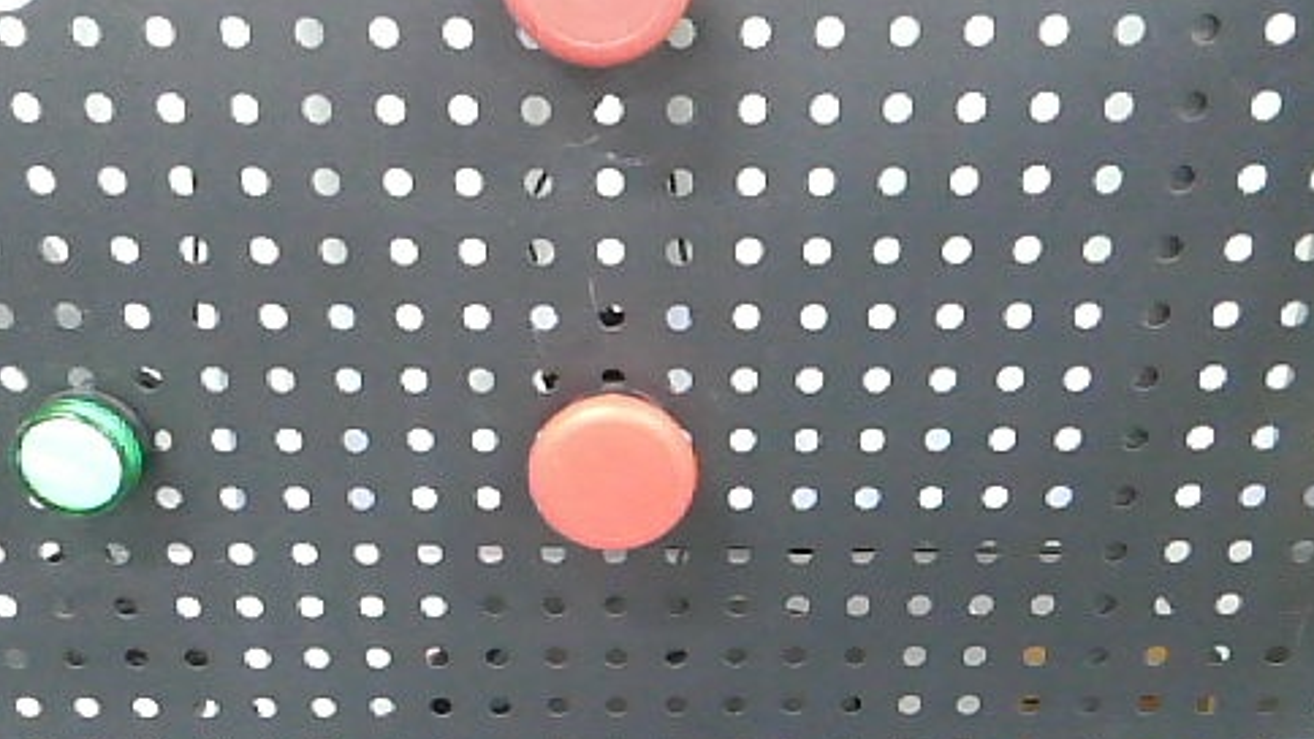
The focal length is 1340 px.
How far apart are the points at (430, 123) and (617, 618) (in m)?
0.132
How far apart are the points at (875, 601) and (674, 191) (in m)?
0.118
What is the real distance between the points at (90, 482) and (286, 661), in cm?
6.9
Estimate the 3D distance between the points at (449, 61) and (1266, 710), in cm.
26.9
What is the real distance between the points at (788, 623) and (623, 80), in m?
0.142
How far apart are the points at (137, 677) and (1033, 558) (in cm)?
23.8
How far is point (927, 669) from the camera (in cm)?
35.5
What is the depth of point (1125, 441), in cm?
32.7
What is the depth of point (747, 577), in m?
0.343
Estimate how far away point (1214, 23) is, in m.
0.284
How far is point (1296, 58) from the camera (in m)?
0.287
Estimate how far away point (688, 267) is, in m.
0.306
